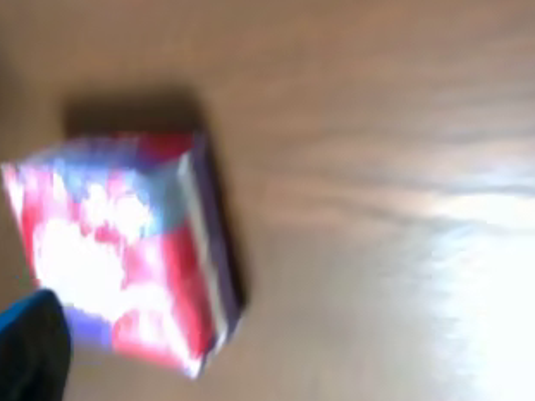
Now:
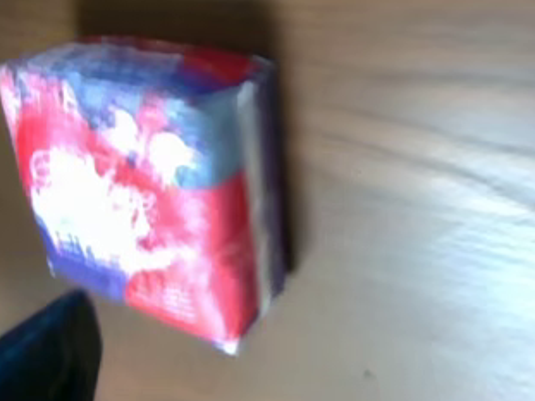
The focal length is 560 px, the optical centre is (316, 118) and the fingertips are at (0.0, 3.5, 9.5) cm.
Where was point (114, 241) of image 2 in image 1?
[99, 288]
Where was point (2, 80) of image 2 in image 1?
[8, 174]
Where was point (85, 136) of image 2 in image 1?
[71, 208]
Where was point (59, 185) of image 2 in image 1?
[54, 249]
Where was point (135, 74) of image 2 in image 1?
[103, 157]
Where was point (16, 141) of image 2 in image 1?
[21, 220]
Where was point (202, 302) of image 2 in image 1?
[167, 329]
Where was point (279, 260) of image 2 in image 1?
[231, 296]
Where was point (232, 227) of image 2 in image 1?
[185, 265]
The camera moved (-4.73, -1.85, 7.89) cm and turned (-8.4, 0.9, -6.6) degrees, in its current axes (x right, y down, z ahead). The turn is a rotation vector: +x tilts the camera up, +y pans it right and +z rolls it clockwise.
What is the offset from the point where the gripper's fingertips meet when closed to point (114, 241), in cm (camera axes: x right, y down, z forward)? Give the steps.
In image 1: (99, 288)
Lens distortion: small
Without the rotation = (99, 288) rotated by (8.4, -0.9, 6.6) degrees = (82, 177)
Disparity in y = 177 − 241 = -64 px
Pixels from centre = 177 − 118 = 59 px
Depth = (focal length × move down − pixels from centre × move ahead) ÷ disparity = (560 × (-1.85) − 59 × 7.89) ÷ (-64) = (-1036 − 465.51) ÷ (-64) = -1501.51 ÷ (-64) = 23.5 cm
Right of the camera = (x − centre x) × depth ÷ focal length = (114 − 316) × 23.5 ÷ 560 = -8.5 cm
Down from the camera = (y − centre y) × depth ÷ focal length = (241 − 118) × 23.5 ÷ 560 = 5.2 cm
Offset = (right, down, depth) − fingertips = (-8.5, 5.2, 23.5) − (0.0, 3.5, 9.5) = (-8.5, 1.7, 14.0) cm
Between the fingers? no
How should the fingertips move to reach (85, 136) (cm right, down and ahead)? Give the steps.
In image 1: (71, 208)
Lens distortion: small
Without the rotation = (71, 208) rotated by (8.4, -0.9, 6.6) degrees = (59, 97)
Disparity in y = 97 − 136 = -39 px
Pixels from centre = 97 − 118 = -21 px
Depth = (focal length × move down − pixels from centre × move ahead) ÷ disparity = (560 × (-1.85) − (-21) × 7.89) ÷ (-39) = (-1036 − (-165.69)) ÷ (-39) = -870.31 ÷ (-39) = 22.3 cm
Right of the camera = (x − centre x) × depth ÷ focal length = (85 − 316) × 22.3 ÷ 560 = -9.2 cm
Down from the camera = (y − centre y) × depth ÷ focal length = (136 − 118) × 22.3 ÷ 560 = 0.7 cm
Offset = (right, down, depth) − fingertips = (-9.2, 0.7, 22.3) − (0.0, 3.5, 9.5) = (-9.2, -2.8, 12.8) cm
Between the fingers? no
